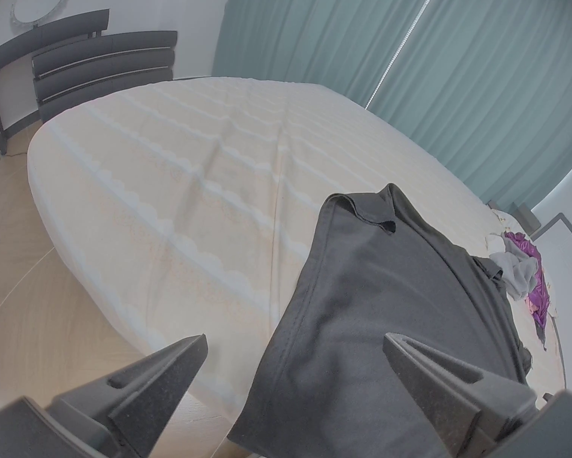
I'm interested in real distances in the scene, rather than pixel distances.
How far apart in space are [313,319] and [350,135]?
0.513 meters

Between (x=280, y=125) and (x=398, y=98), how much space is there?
1358 mm

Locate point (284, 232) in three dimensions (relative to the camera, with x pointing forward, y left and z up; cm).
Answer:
(20.3, 0.2, -0.4)

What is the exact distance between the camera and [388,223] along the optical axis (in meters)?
0.260

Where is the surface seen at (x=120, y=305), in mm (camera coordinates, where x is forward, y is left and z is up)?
(118, 130, -57)

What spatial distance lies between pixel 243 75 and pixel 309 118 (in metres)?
1.709

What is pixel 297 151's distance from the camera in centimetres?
32.7

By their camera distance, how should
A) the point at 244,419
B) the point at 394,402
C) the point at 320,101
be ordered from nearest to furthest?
1. the point at 244,419
2. the point at 394,402
3. the point at 320,101

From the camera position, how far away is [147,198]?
175 mm

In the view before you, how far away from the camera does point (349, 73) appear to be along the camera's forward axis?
1.217 m

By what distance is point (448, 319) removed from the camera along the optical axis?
0.633 ft

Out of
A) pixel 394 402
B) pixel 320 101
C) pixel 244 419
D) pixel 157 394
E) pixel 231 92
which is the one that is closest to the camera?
pixel 157 394

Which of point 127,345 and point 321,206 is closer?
point 127,345

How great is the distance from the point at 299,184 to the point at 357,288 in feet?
0.515

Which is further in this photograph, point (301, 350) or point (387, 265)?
point (387, 265)

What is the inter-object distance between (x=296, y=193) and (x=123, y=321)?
227 mm

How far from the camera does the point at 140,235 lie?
0.150 metres

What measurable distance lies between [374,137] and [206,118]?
56.0 cm

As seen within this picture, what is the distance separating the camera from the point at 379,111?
4.192 feet

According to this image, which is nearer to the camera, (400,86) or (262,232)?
(262,232)

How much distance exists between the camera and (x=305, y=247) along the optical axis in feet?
0.658

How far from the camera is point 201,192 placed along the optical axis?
0.201 metres

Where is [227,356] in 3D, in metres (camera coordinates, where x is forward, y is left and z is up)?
(0.120, 0.043, -0.090)
